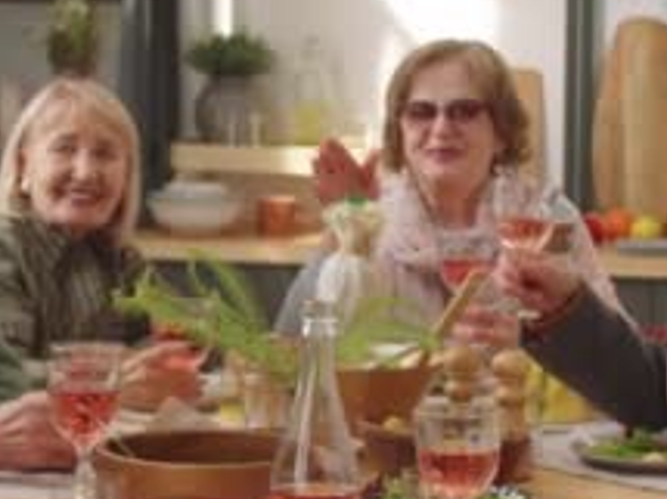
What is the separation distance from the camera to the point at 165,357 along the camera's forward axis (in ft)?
10.1

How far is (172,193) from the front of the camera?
5893 millimetres

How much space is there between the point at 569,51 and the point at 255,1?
2.65 feet

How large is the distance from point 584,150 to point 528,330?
2668mm

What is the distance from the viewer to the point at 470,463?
2.34m

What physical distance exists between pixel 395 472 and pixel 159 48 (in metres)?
3.60

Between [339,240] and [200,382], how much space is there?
2.36 ft

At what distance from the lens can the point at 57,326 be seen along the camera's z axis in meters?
3.87

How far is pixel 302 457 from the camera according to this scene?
212 cm

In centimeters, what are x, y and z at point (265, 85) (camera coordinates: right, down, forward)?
(-17, -40, 619)

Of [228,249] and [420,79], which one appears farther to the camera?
[228,249]

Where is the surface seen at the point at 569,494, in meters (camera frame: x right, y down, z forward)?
(0.26, 0.27, 2.83)

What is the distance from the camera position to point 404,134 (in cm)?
421

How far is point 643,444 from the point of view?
3.05m

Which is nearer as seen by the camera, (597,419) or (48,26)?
(597,419)

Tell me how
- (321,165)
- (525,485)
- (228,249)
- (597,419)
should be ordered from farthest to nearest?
(228,249)
(321,165)
(597,419)
(525,485)

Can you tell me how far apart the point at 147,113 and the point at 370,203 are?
71.2 inches

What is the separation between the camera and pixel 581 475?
2955 mm

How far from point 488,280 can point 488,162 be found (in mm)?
931

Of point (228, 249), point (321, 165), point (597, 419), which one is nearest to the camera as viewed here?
point (597, 419)

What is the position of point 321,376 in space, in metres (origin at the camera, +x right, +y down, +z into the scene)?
(-0.01, 0.11, 2.14)

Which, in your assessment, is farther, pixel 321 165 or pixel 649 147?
pixel 649 147

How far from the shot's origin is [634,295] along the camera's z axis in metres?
5.61
